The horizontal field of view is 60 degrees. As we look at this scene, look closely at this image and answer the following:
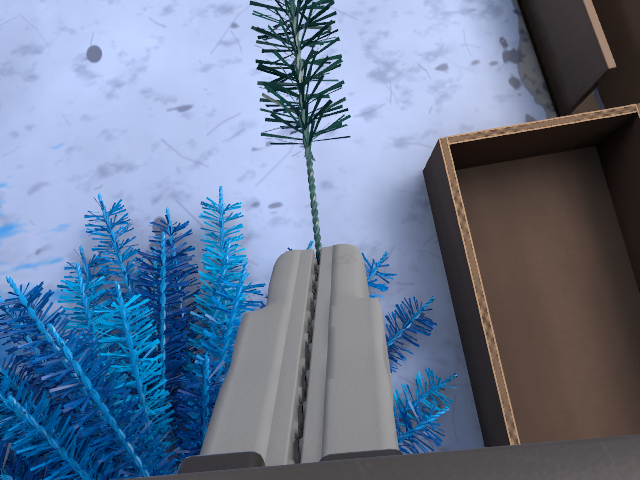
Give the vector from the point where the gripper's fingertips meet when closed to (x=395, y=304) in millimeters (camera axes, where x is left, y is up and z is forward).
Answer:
(-37, -22, 128)

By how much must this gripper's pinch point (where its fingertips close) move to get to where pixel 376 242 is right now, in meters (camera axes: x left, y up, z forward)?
(-0.028, 0.009, 0.135)

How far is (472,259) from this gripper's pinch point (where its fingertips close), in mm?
108

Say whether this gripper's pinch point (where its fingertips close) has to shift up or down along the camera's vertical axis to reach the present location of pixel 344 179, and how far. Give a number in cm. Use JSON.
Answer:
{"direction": "up", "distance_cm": 4.3}

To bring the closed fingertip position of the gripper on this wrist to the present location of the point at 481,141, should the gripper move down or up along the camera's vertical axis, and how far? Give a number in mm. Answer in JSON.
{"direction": "up", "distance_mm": 56}

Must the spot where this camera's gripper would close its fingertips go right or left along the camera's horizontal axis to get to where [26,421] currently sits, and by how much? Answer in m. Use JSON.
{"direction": "left", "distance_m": 0.107}

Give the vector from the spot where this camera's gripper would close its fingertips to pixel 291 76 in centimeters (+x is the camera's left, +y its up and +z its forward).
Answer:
(0.9, 5.8, 0.7)

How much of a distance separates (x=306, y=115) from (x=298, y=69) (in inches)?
0.73

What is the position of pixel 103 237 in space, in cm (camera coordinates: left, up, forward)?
(11.3, 0.1, 29.0)

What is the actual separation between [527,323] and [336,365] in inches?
7.91

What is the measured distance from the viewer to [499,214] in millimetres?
285

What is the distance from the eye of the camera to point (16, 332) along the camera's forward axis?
8.44 inches

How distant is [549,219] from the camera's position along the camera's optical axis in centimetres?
28.4

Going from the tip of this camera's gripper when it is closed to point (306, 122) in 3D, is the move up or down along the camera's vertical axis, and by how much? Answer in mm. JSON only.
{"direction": "up", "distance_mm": 43}

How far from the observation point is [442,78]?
306 millimetres

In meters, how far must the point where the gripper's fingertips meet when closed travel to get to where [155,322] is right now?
0.106

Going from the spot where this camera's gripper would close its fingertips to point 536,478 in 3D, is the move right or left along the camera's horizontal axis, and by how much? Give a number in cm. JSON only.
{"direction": "right", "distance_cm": 2.1}

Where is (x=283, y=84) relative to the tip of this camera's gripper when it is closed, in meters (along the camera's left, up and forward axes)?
(0.011, 0.056, 0.009)

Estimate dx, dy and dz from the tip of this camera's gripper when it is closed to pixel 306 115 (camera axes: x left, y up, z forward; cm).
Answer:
(0.5, 4.4, -0.1)
